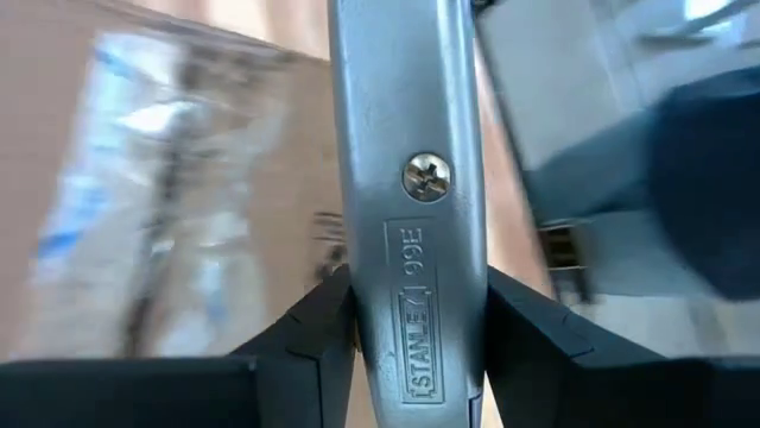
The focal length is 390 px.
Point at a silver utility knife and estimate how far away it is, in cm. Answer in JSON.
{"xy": [399, 39], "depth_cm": 7.1}
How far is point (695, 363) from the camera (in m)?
0.038
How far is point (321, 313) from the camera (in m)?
0.073
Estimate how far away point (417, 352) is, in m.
0.081
